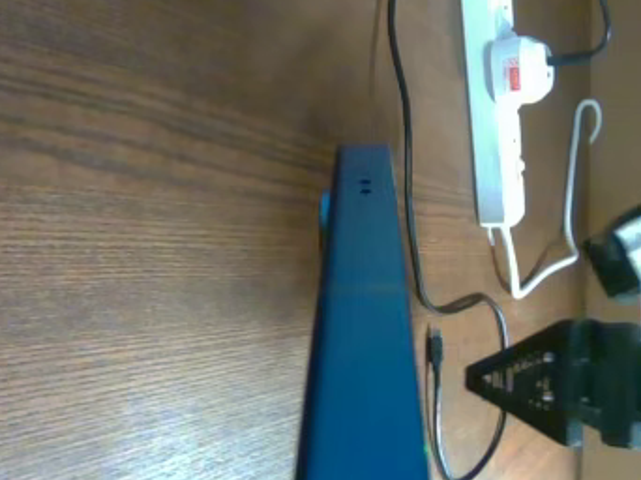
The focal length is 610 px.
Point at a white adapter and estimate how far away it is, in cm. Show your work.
Location: (510, 75)
Opposite edges: (469, 100), (544, 95)
Span in the image = √((544 − 469)² + (100 − 95)²) = 75 px
Actual span ≈ 5.9 cm
Distance from the camera = focal length × actual span ÷ span in the image = 610 × 5.9 ÷ 75 = 48.0 cm
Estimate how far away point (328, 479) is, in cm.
7.1
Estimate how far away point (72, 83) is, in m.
0.209
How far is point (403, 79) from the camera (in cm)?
40.8
